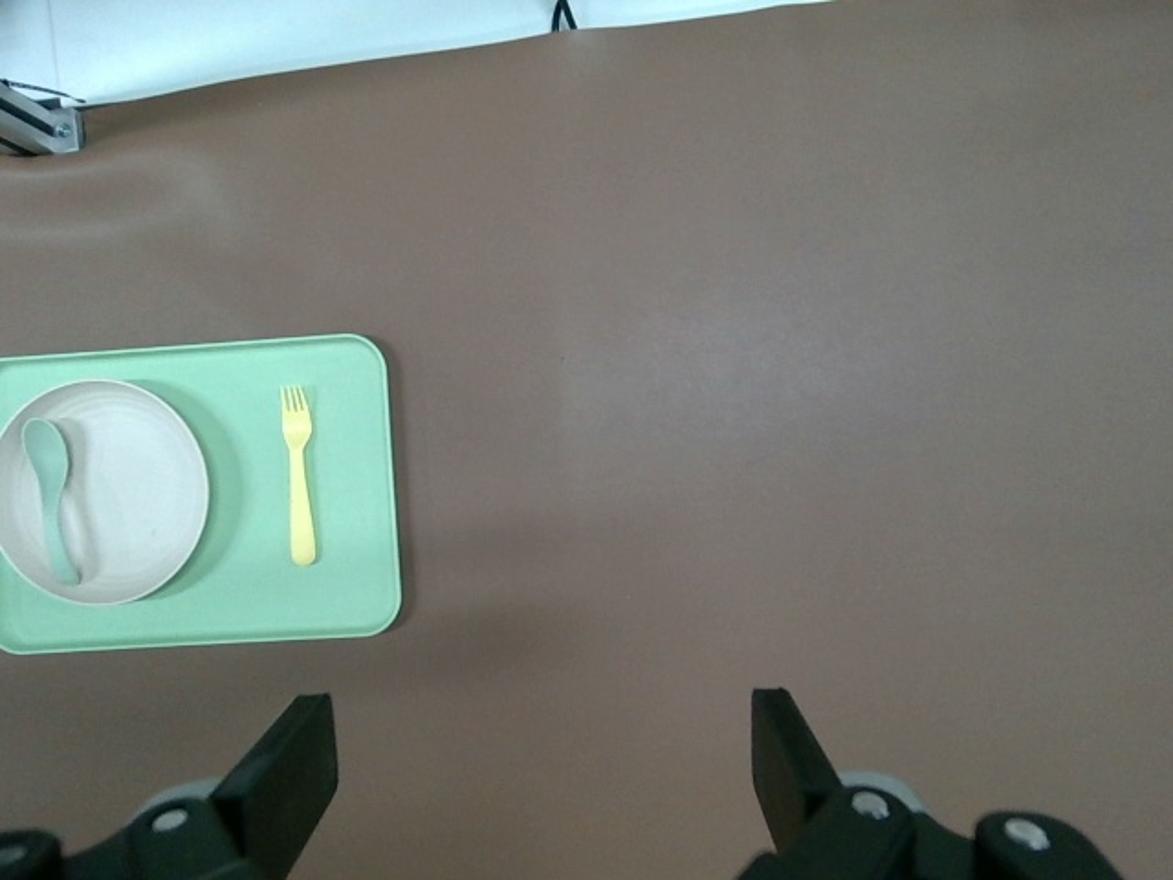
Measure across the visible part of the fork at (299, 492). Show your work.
Actual size ≈ 15.9 cm
Edges: (294, 385), (304, 565)
Size in the image = sqrt((304 - 294)^2 + (565 - 385)^2) = 180 px
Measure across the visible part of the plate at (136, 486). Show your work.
Actual size ≈ 19.8 cm
Edges: (104, 380), (104, 604)
Size in the image = 604 - 380 = 224 px
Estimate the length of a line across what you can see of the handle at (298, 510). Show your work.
Actual size ≈ 10.2 cm
Edges: (292, 451), (305, 566)
Size in the image = sqrt((305 - 292)^2 + (566 - 451)^2) = 116 px
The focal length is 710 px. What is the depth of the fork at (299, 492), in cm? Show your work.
Distance = focal length * actual size / size in the image = 710 * 15.9 / 180 = 62.7 cm
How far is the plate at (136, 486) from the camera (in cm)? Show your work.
Distance = focal length * actual size / size in the image = 710 * 19.8 / 224 = 62.8 cm
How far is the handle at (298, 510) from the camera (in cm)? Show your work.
Distance = focal length * actual size / size in the image = 710 * 10.2 / 116 = 62.4 cm
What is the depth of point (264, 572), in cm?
62.7
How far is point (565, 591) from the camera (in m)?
0.62
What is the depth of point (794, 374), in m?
0.61
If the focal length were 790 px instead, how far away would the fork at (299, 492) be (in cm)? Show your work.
Distance = focal length * actual size / size in the image = 790 * 15.9 / 180 = 69.8 cm
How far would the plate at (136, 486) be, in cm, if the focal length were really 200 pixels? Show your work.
Distance = focal length * actual size / size in the image = 200 * 19.8 / 224 = 17.7 cm
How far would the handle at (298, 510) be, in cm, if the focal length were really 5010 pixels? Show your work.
Distance = focal length * actual size / size in the image = 5010 * 10.2 / 116 = 440.5 cm
